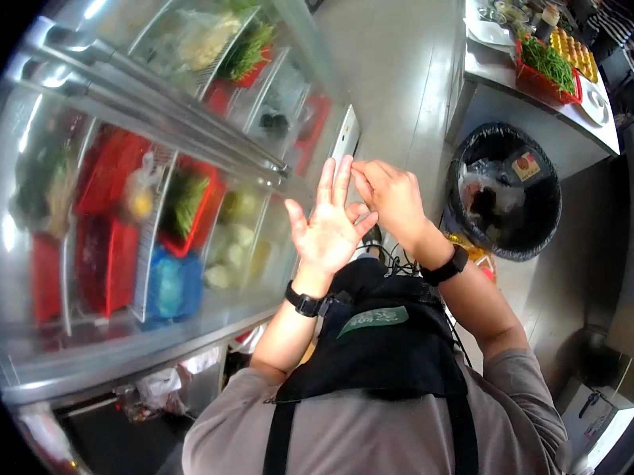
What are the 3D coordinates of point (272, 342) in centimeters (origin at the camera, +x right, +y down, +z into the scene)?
(-7.6, 17.1, 36.9)

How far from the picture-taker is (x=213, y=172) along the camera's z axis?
1.880 feet

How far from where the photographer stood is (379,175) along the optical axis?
0.272 meters

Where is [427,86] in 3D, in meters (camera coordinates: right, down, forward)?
(0.817, -1.159, 1.453)

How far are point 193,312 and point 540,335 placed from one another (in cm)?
210.0

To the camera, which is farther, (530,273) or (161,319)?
(530,273)

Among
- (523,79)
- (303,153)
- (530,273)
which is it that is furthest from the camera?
(530,273)

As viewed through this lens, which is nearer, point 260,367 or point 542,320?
point 260,367

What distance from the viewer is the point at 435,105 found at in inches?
54.52

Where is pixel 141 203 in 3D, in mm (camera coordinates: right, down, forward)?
(-413, -78, 456)

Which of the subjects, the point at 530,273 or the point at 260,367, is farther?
the point at 530,273

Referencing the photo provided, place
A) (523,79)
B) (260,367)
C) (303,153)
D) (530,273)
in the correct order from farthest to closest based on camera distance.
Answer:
(530,273) → (303,153) → (523,79) → (260,367)

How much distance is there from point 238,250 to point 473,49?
1239mm

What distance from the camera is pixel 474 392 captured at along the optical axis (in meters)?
0.187

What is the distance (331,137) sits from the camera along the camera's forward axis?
112.3cm

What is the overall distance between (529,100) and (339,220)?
0.946 metres

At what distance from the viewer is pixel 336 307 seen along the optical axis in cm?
37.3

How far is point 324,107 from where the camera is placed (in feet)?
3.425

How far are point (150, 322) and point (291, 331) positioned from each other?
45.2 centimetres

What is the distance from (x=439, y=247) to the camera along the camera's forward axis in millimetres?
294

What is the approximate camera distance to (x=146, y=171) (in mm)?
446

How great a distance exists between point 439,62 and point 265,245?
1.887 meters

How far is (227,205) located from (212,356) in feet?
1.774
